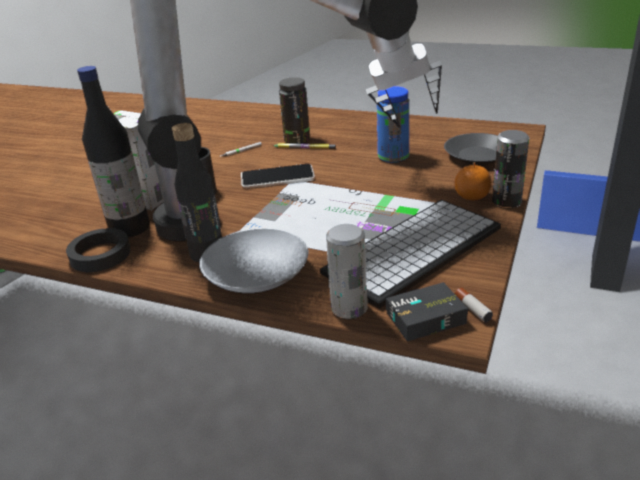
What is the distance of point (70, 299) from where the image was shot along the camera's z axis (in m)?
2.53

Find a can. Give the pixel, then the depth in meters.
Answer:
(510, 168), 1.083 meters

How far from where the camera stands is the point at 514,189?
1104 mm

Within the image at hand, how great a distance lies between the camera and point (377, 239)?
104.1 cm

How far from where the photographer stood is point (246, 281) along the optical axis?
988 mm

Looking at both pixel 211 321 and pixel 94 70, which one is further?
pixel 211 321

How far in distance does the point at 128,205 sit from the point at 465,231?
59.0cm

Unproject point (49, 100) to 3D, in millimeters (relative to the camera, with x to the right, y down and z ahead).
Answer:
(-801, -413, 1843)

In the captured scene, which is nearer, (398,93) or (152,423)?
(398,93)

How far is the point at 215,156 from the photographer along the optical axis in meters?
1.42

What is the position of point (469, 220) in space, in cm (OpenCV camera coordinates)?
(25.7, -3.4, 107.2)

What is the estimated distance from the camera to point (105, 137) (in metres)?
1.04

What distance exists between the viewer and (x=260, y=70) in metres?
4.90

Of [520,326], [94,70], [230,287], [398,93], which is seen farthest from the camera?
[520,326]

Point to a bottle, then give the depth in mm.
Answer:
(111, 160), 1056 mm

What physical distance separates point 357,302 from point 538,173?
2.57 metres

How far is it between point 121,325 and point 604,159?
2.53 m

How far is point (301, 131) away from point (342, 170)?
171 millimetres

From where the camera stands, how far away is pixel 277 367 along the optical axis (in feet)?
6.94
